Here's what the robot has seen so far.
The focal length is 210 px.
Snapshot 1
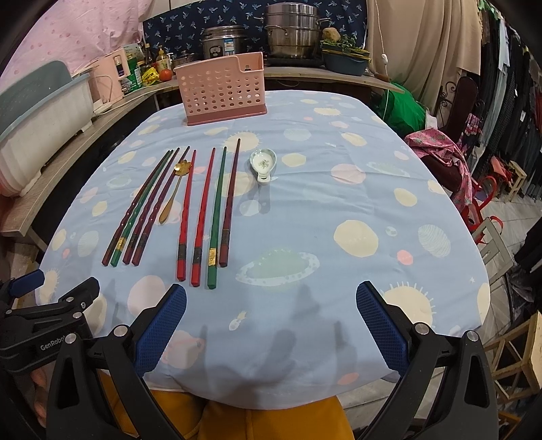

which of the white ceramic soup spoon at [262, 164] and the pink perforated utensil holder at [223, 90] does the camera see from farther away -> pink perforated utensil holder
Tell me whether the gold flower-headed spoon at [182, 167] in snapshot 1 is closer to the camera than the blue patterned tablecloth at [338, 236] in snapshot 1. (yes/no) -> No
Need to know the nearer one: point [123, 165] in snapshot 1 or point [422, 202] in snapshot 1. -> point [422, 202] in snapshot 1
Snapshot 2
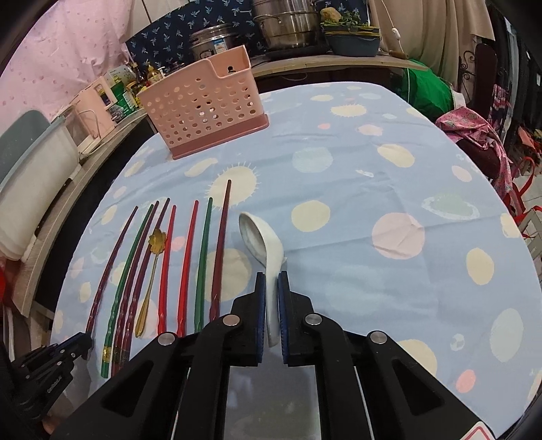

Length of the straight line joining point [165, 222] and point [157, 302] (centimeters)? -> 10.3
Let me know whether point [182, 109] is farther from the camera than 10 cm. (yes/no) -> Yes
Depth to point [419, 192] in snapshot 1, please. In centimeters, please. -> 24.5
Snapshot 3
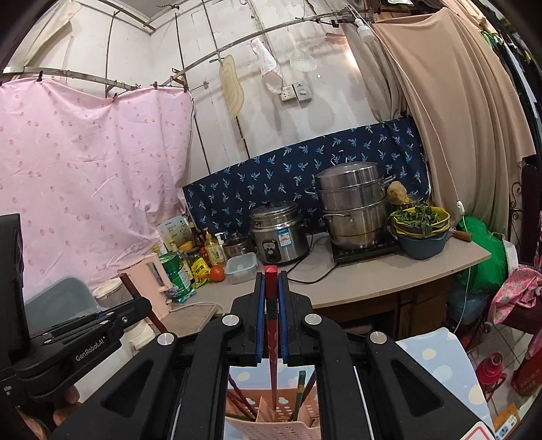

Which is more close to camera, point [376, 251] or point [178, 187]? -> point [376, 251]
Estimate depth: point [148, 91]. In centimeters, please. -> 86.8
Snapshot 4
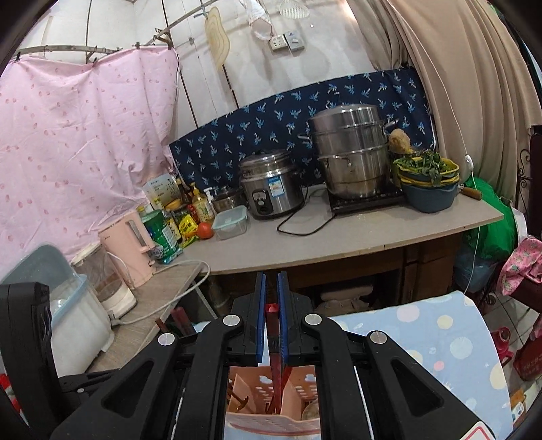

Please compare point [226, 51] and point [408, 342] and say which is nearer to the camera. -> point [408, 342]
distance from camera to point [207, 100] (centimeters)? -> 103.9
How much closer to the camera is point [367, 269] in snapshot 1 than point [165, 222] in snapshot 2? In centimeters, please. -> 5.4
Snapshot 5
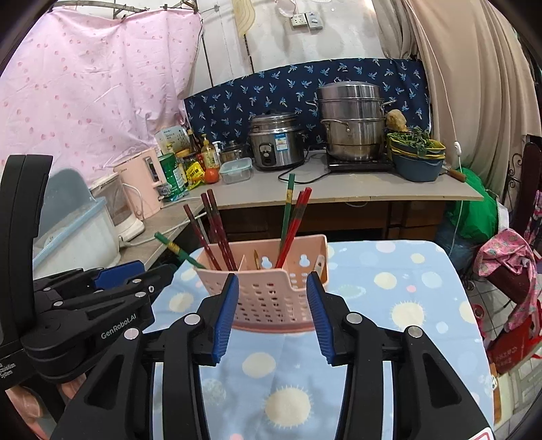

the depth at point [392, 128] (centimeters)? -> 75.1
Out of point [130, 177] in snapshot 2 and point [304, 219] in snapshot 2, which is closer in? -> point [304, 219] in snapshot 2
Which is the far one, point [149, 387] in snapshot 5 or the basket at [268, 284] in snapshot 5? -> basket at [268, 284] in snapshot 5
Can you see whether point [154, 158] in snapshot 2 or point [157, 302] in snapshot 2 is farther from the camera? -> point [154, 158] in snapshot 2
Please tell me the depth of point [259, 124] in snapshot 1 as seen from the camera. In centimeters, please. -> 37.9
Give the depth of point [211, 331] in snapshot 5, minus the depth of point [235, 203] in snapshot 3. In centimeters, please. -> -115.7
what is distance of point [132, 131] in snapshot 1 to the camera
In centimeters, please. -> 64.5
